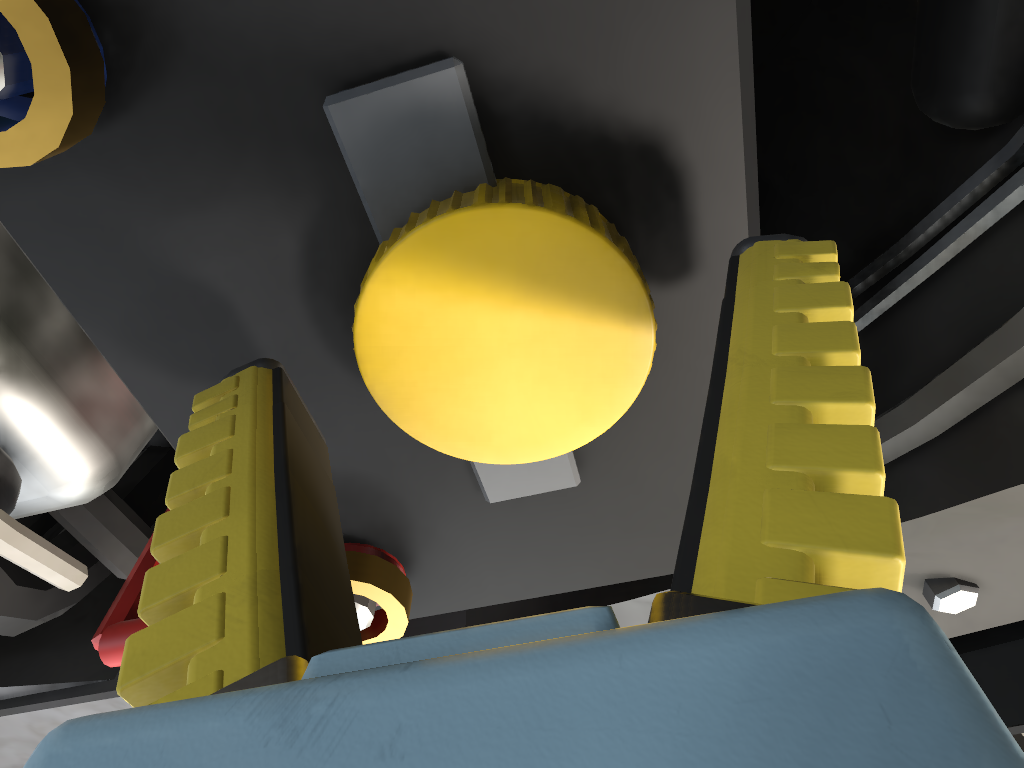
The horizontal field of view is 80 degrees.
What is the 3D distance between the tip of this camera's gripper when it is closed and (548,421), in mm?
22

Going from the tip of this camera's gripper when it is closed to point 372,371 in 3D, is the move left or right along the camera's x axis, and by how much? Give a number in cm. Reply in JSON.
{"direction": "left", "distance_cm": 3.2}

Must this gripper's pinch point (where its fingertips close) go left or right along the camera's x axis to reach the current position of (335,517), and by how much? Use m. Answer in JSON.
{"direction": "left", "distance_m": 0.035}

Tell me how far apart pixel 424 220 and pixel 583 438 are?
6.7 cm

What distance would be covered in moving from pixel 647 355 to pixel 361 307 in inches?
2.60

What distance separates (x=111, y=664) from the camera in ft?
0.697

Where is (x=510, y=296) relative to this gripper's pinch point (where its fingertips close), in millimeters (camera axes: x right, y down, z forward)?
(0, -13, -7)

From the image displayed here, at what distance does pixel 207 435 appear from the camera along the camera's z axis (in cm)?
11.5

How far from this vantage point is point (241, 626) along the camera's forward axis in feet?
0.246

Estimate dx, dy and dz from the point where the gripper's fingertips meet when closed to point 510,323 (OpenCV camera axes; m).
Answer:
(0.000, -0.007, -0.003)

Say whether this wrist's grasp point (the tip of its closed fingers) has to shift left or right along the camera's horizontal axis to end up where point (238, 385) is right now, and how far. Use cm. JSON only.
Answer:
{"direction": "left", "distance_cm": 5.8}

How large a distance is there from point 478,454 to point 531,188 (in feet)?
0.223

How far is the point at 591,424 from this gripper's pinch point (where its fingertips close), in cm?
3.0

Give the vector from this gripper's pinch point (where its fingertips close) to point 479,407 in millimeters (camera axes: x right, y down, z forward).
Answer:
(-7, 12, 10)

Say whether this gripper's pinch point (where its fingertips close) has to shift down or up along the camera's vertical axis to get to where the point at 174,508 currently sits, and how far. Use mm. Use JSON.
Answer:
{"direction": "down", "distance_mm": 27}

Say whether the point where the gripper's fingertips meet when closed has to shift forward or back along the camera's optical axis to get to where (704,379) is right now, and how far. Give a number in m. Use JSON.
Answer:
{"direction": "forward", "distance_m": 0.027}

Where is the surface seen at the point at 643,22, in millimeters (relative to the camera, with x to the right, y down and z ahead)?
(26, -71, 120)

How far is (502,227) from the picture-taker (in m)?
0.125

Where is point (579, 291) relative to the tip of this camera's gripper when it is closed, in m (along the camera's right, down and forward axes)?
(0.016, -0.014, -0.008)

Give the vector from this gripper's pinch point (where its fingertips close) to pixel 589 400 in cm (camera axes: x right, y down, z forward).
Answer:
(2.0, 1.0, 0.9)
